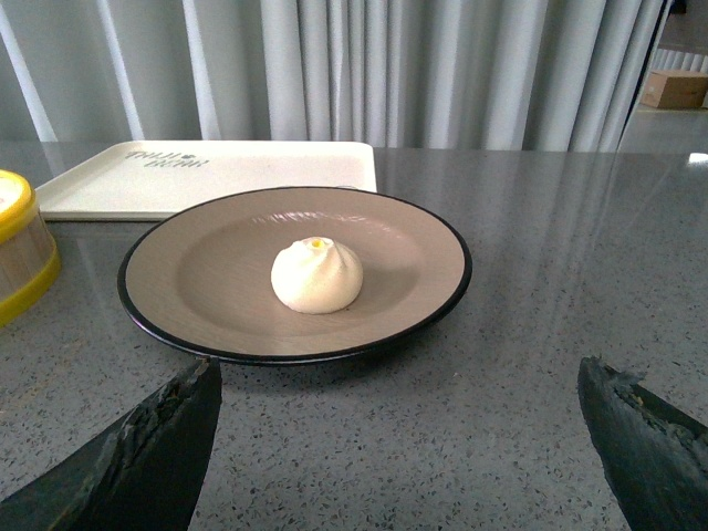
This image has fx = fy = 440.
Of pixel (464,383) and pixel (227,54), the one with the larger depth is pixel (227,54).
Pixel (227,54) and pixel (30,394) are 57.4 cm apart.
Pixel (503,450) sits 21.8 cm from the camera.
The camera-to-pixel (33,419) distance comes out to 23.6 cm.
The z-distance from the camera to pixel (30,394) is 25.1 cm.
